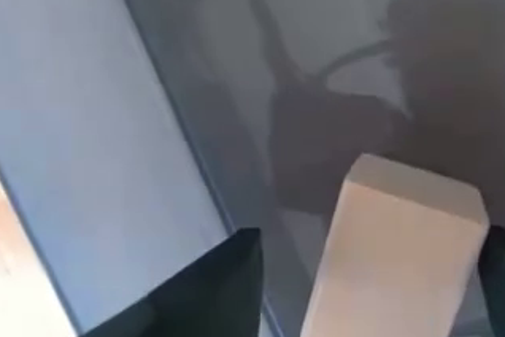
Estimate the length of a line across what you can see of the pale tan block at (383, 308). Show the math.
Actual size ~ 2.7 cm
Edges: (314, 285), (448, 330)
Apparent size = sqrt((448 - 314)**2 + (330 - 285)**2) = 141 px
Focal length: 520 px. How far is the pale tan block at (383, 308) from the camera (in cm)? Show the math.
Depth = focal length * actual size / apparent size = 520 * 2.7 / 141 = 10.0 cm
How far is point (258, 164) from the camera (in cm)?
14.2
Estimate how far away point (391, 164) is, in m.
0.12
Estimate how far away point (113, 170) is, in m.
0.12
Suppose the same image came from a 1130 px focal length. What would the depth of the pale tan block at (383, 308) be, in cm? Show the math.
Depth = focal length * actual size / apparent size = 1130 * 2.7 / 141 = 21.6 cm
